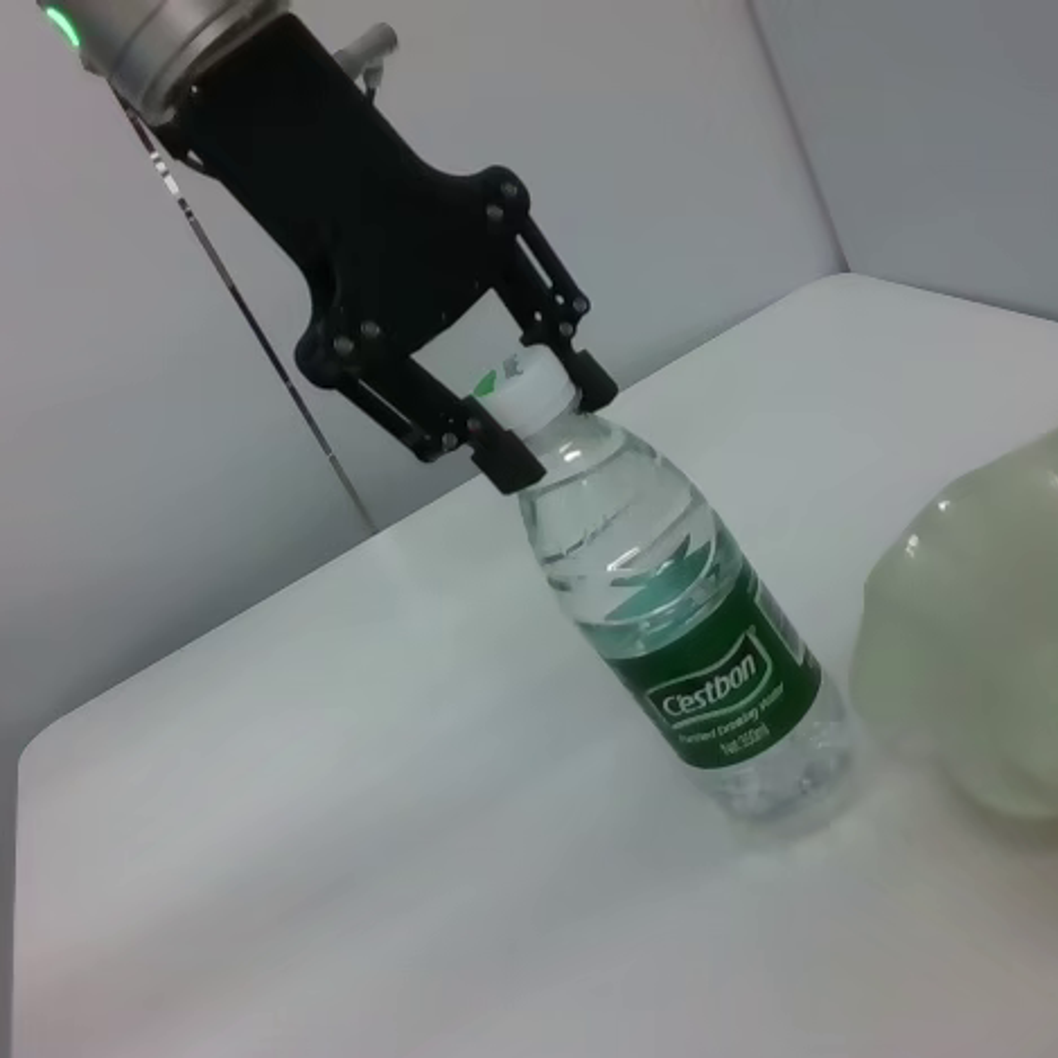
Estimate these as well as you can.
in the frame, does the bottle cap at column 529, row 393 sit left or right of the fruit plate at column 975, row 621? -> Left
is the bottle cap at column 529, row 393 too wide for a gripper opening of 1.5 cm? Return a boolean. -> True
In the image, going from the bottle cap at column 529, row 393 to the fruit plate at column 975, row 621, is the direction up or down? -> Down
